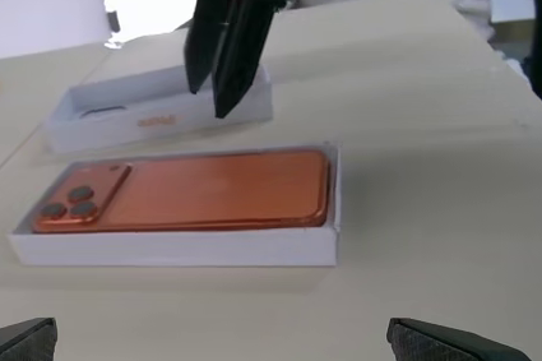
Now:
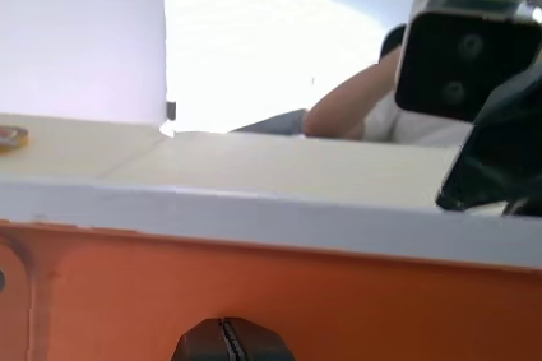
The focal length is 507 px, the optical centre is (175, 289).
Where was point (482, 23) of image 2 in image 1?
out of view
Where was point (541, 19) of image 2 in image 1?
out of view
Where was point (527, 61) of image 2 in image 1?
out of view
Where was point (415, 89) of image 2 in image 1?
out of view
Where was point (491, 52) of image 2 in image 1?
out of view
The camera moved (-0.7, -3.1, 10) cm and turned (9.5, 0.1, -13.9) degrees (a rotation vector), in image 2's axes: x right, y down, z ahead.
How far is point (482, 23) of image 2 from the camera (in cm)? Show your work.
Match in image 1: out of view, so can't triangulate
Depth by eye ≈ 16.9 cm
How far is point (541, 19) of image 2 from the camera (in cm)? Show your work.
Match in image 1: out of view, so can't triangulate
Depth by eye ≈ 16.7 cm
